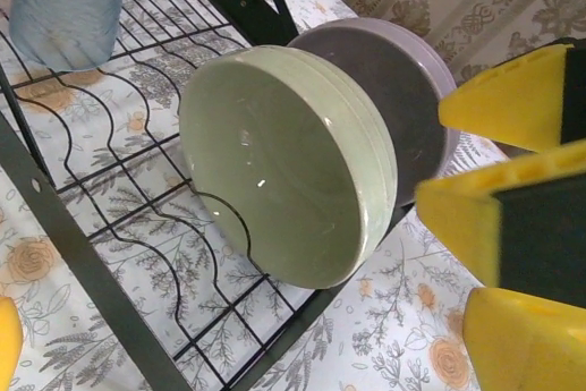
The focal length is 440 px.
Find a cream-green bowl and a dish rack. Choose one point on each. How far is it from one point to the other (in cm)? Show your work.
Cream-green bowl: pixel (286, 139), depth: about 29.9 cm
Dish rack: pixel (125, 217), depth: about 31.6 cm
Gap across the image: about 12.6 cm
Depth gap = 31.6 - 29.9 = 1.7 cm
Straight-line distance = sqrt(gap across the image^2 + depth gap^2) = sqrt(12.6^2 + 1.7^2) = 12.7 cm
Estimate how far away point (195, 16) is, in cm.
49.3
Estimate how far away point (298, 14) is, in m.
0.588
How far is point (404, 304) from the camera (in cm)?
37.9
